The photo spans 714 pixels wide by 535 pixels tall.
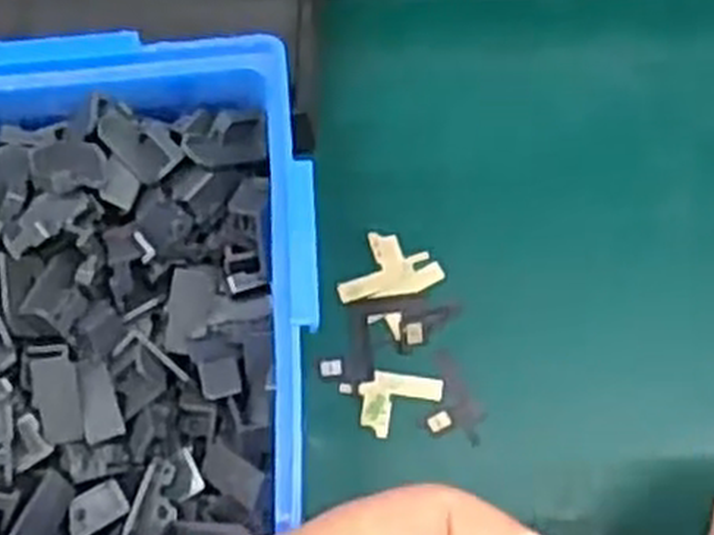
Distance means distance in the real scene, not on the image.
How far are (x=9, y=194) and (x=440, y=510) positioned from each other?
0.14m

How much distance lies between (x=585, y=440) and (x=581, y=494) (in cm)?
1.4

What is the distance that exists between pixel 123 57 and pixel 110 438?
0.09 m

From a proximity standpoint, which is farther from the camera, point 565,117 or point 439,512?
point 565,117

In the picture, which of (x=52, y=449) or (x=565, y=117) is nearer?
(x=52, y=449)

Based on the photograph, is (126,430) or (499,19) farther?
(499,19)

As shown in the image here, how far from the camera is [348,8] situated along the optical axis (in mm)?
314

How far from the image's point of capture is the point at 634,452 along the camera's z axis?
0.27 meters

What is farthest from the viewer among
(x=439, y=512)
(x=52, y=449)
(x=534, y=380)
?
(x=534, y=380)

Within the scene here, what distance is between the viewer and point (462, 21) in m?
0.31

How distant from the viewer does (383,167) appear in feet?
0.99

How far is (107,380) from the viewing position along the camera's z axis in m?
0.26

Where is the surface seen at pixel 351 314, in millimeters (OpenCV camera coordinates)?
(-2, 13, 287)

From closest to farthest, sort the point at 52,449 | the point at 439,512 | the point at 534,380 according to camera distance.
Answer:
1. the point at 439,512
2. the point at 52,449
3. the point at 534,380

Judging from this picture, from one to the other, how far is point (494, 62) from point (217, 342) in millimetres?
119

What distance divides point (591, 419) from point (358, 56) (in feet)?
0.41

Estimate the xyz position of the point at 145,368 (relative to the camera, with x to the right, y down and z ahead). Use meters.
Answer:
(-0.052, 0.024, 0.257)

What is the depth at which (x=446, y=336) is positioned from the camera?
28.4 centimetres

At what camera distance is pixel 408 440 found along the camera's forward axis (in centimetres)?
27.7

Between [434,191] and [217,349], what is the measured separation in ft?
0.26

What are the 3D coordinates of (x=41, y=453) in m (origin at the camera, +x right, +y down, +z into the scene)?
(-0.074, 0.043, 0.250)

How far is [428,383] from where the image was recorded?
0.921ft

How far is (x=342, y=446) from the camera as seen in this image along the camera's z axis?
0.28m
